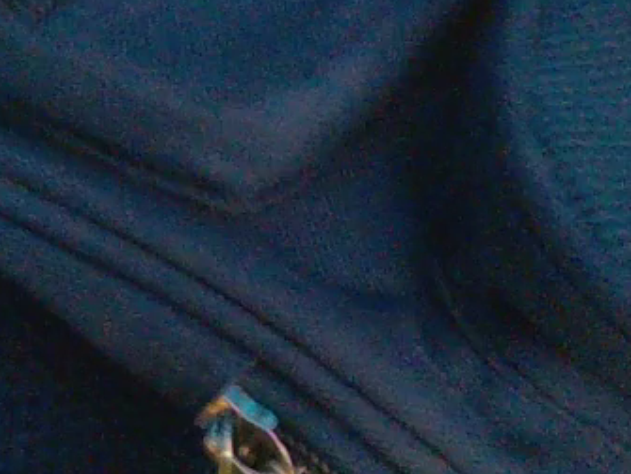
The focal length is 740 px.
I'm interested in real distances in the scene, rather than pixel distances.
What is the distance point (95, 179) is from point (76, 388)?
0.034 metres

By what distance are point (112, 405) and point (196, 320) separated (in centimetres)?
2.2

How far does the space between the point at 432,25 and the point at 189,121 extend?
55 millimetres

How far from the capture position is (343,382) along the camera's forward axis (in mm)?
103

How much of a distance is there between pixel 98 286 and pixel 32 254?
0.011 metres

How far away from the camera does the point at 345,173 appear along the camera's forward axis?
12.8 cm

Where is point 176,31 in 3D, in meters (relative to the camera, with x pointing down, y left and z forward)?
(-0.033, 0.023, 0.118)

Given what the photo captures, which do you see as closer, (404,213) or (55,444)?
(55,444)

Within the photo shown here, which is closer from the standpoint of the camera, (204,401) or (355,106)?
(204,401)

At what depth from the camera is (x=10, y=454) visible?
10.5cm

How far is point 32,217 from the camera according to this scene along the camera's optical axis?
102mm

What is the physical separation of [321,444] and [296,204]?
39 millimetres

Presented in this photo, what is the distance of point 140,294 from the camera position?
104mm

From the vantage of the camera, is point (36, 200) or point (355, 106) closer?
point (36, 200)

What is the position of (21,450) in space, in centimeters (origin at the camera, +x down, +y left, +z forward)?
(3.3, 4.5, 10.6)

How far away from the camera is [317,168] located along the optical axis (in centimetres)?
12.3

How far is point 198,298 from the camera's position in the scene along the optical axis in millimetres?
103

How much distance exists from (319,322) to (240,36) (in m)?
0.050

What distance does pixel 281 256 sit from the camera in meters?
0.113

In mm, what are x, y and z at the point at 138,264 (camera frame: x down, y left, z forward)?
(4, 26, 103)

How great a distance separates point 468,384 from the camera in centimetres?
11.3
